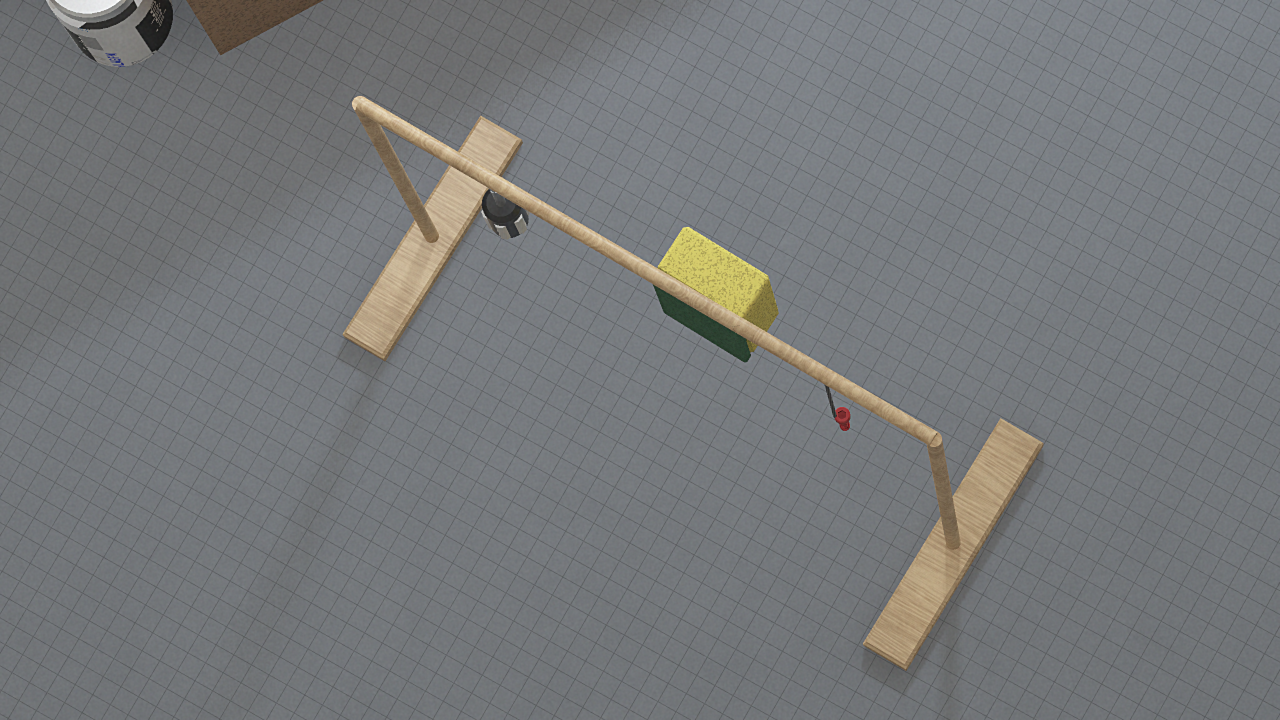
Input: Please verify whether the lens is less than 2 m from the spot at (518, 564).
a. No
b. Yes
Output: a.
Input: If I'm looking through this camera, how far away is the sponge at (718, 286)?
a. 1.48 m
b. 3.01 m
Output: b.
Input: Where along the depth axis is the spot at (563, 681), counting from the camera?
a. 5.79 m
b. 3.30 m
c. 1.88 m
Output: b.
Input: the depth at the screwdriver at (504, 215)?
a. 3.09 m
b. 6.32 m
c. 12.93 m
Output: a.
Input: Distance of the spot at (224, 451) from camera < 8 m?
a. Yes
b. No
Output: a.
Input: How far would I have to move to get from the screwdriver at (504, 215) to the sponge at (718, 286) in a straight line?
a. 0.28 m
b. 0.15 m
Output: b.
